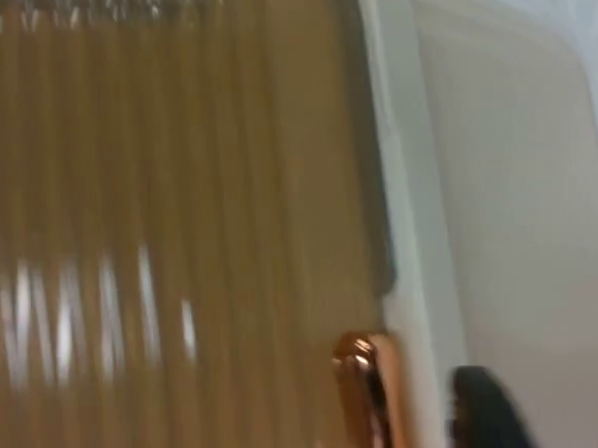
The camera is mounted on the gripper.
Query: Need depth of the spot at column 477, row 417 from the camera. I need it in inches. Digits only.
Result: 3.7
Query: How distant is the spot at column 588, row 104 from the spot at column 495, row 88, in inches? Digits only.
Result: 1.9
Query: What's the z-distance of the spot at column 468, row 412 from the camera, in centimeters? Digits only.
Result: 9.7
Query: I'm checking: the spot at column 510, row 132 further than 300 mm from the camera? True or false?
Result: false
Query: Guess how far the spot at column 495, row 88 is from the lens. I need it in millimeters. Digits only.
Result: 229
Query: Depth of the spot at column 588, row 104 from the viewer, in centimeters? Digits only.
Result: 24.9
